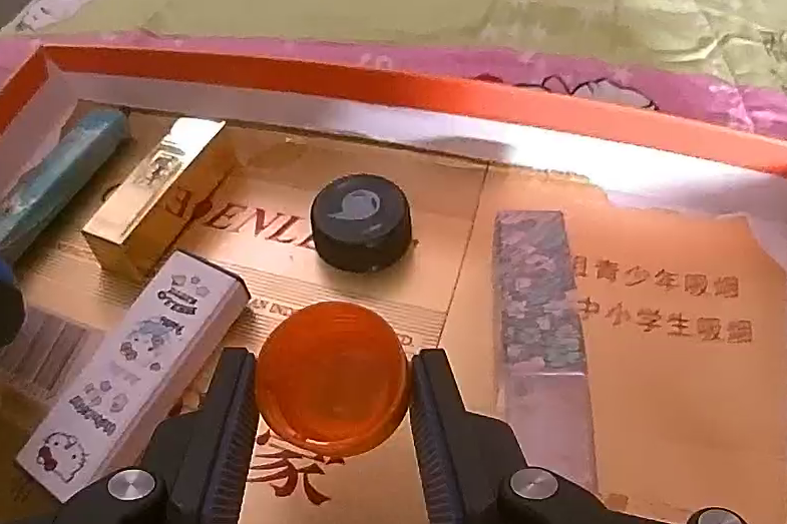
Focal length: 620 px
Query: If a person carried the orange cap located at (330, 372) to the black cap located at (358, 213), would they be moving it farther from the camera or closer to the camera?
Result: Farther.
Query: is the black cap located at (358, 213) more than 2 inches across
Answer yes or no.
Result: No.
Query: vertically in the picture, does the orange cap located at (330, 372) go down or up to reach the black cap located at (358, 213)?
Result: Up.
